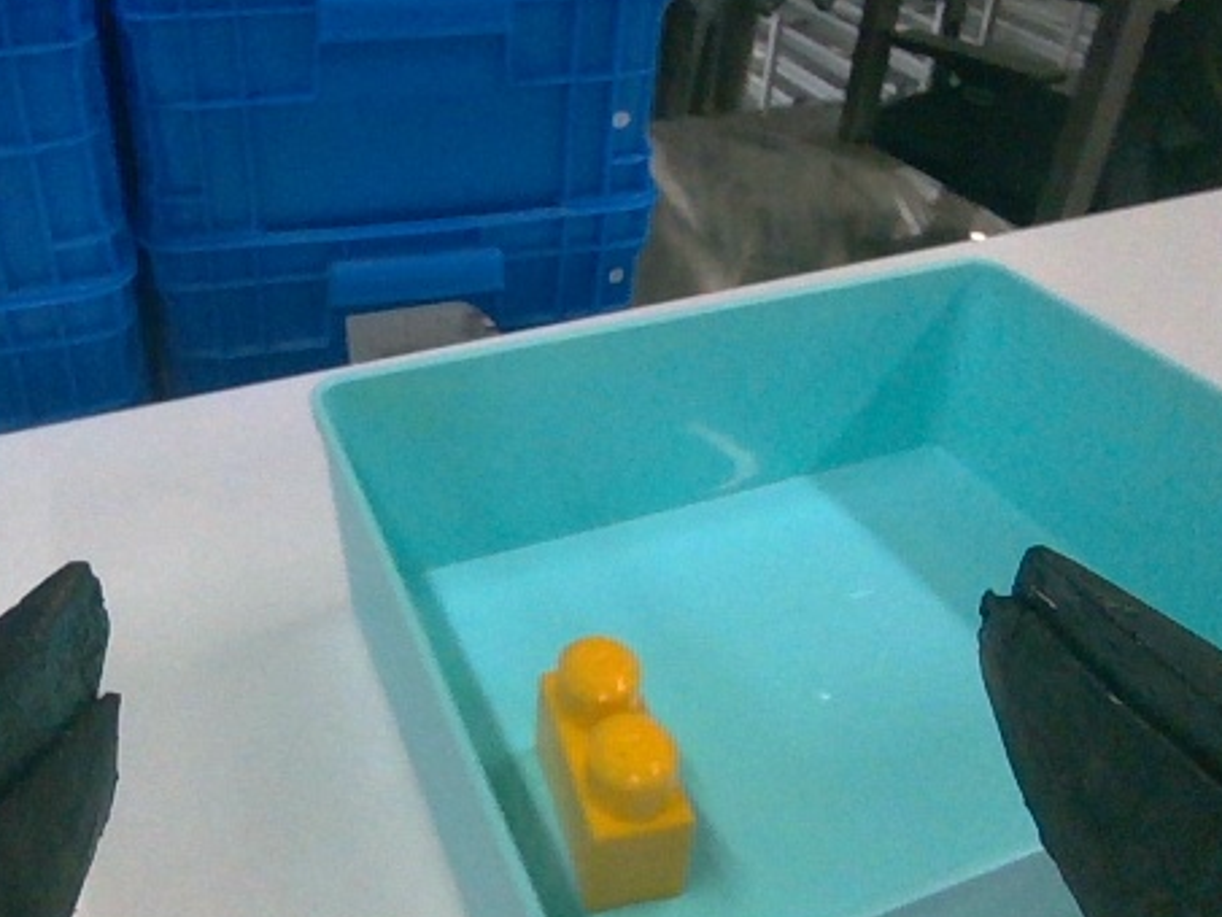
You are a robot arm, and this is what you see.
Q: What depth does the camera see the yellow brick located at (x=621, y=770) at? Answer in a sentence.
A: Along the camera's viewing axis, the yellow brick located at (x=621, y=770) is 300 mm out.
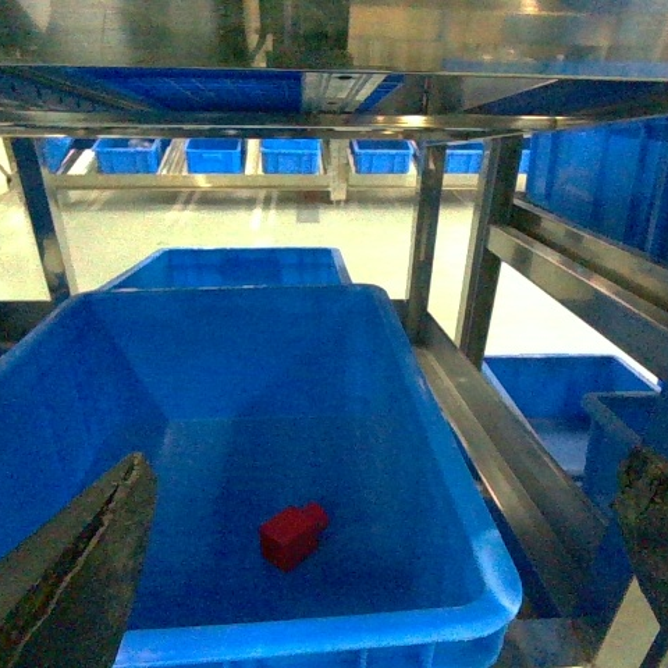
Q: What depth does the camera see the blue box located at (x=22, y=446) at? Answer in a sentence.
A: Along the camera's viewing axis, the blue box located at (x=22, y=446) is 447 mm out.
